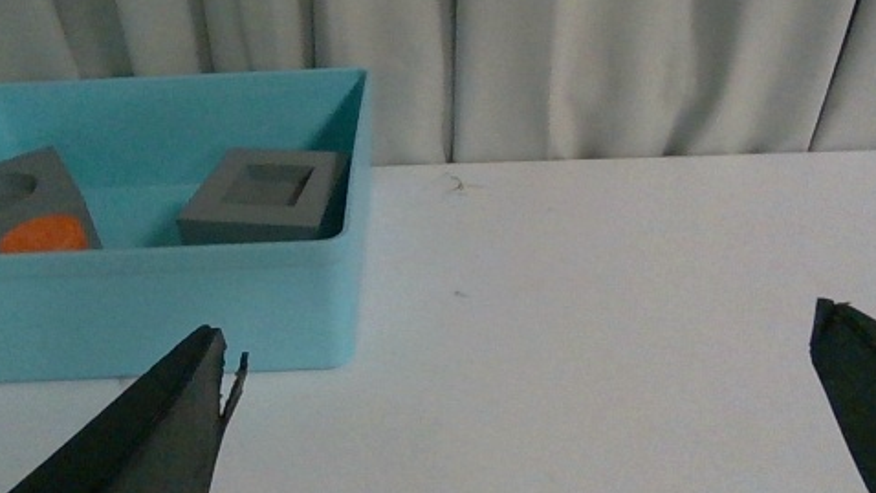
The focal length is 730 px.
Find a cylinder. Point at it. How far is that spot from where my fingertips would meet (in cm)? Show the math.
Where the fingertips would meet: pixel (488, 332), depth ≈ 10.0 cm
Cylinder: pixel (43, 237), depth ≈ 44.1 cm
Ahead = object depth − fingertip depth = 44.1 − 10.0 = 34.1 cm
Right of the fingertips ≈ -24.4 cm
Down from the fingertips ≈ 2.0 cm
Straight-line distance = √(ahead² + right² + down²) = √(34.1² + (-24.4)² + 2.0²) = 42.0 cm
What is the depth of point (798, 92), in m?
0.610
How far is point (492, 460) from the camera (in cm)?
38.9
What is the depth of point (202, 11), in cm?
58.3
